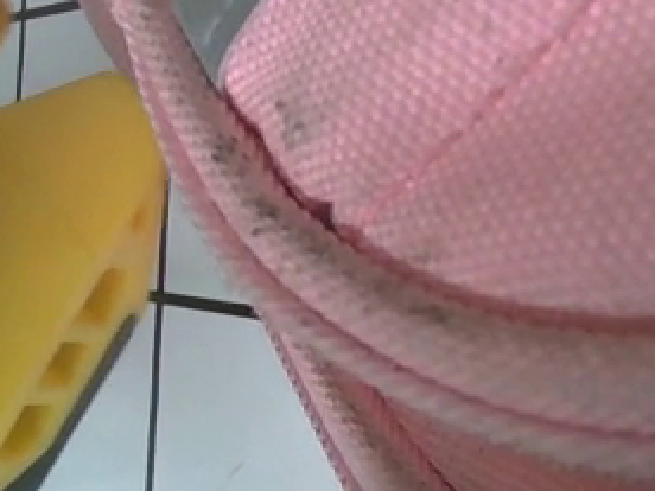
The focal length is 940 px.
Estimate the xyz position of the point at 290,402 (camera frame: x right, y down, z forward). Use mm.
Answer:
(-10, 44, 263)

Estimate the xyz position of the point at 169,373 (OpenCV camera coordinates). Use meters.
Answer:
(-0.049, 0.041, 0.303)

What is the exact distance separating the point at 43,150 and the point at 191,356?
0.528 feet

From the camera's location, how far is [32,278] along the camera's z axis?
140 mm

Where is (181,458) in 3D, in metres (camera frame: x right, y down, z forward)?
(-0.045, 0.067, 0.298)

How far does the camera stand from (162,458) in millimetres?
305

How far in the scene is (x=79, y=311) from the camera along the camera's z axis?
143mm

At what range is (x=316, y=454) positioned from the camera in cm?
25.5

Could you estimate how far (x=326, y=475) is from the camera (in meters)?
0.252

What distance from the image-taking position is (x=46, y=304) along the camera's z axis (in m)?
0.139

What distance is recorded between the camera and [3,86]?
1.270 ft

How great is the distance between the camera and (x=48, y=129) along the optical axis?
14.2 cm

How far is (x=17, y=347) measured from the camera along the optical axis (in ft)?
0.458
